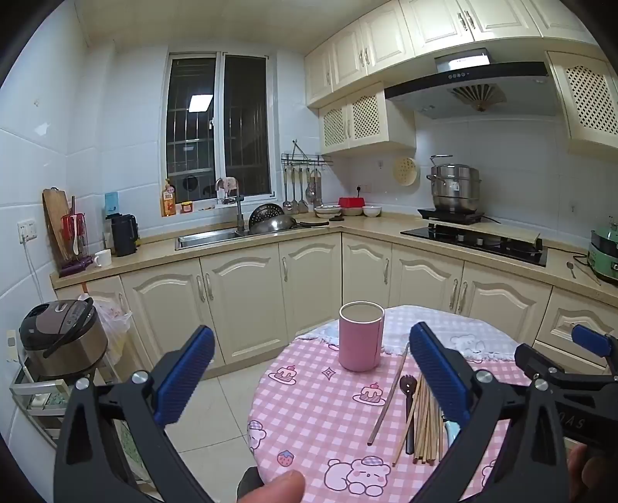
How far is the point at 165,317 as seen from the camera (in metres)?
1.019

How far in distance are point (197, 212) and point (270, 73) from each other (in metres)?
1.330

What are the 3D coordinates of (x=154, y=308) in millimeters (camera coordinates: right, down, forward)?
(-782, 248, 982)

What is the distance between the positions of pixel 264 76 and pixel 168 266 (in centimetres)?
172.1

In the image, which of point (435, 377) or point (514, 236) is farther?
point (514, 236)

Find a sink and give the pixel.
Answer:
(204, 238)

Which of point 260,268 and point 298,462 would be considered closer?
point 298,462

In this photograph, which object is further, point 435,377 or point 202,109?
point 202,109

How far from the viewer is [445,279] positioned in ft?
3.031

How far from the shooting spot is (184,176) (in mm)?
1489

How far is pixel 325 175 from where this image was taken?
2005 millimetres

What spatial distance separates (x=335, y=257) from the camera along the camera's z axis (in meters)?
1.510

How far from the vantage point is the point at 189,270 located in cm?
105.2

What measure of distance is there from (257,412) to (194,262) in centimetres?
91.7

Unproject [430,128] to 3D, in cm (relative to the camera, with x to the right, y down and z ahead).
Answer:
(82.0, -89.7, 130.7)

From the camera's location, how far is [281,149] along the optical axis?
1.746 m

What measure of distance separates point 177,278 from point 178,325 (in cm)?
26.2

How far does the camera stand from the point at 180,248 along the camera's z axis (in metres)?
1.109
